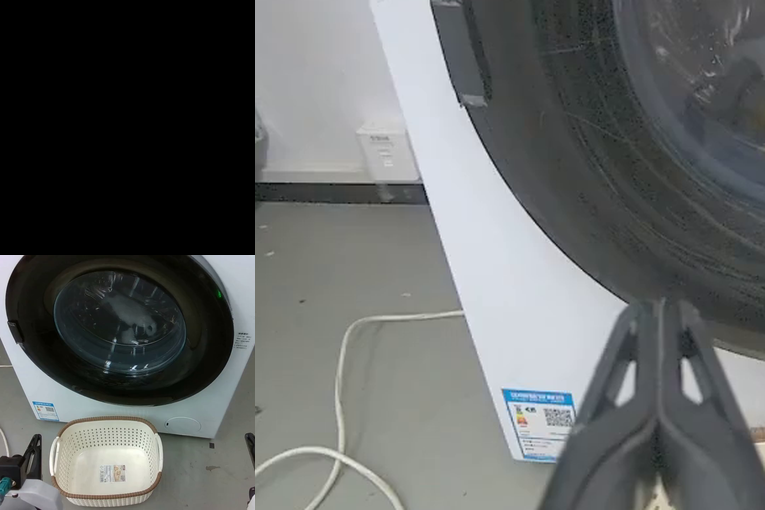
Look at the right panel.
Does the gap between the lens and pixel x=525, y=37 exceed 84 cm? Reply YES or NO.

NO

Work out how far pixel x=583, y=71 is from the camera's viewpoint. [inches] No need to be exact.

approximately 16 in

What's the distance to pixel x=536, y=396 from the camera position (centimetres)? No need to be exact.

approximately 61 cm

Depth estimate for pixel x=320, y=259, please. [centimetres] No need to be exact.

approximately 118 cm

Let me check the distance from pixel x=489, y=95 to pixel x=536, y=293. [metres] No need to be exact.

approximately 0.19 m

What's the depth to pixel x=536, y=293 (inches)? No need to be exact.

approximately 21 in

